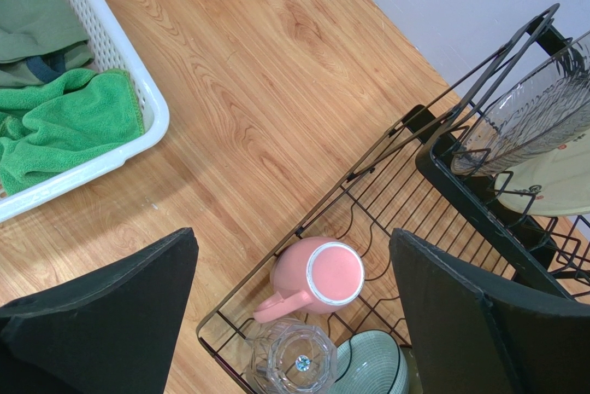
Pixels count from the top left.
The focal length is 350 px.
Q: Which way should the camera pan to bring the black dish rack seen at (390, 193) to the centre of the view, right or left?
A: right
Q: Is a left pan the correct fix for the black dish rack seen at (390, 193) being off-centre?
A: no
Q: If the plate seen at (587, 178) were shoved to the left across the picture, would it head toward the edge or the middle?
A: the middle
